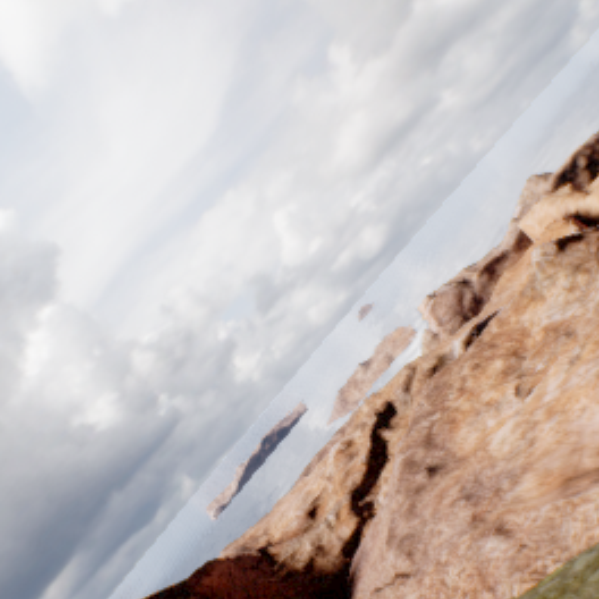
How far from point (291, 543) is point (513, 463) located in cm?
3230

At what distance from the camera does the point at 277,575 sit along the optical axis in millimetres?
48339

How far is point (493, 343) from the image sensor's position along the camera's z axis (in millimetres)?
47024

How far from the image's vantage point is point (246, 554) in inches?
2016

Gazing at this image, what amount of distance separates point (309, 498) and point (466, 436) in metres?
28.2

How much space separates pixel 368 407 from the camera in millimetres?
68173

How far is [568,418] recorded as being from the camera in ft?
85.9

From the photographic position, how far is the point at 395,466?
4084cm

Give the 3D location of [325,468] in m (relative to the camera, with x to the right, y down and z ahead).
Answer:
(2.50, 16.66, 68.61)

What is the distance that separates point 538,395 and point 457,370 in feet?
55.0

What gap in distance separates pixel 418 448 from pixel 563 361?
11.8 m

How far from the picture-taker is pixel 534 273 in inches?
1894

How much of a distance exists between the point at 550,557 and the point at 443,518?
9.80 meters

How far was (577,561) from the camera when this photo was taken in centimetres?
1763

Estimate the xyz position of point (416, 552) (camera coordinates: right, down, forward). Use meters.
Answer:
(4.63, 10.14, 27.83)

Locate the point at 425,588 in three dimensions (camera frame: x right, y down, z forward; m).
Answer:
(4.29, 9.94, 23.76)

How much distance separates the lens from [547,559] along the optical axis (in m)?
18.8
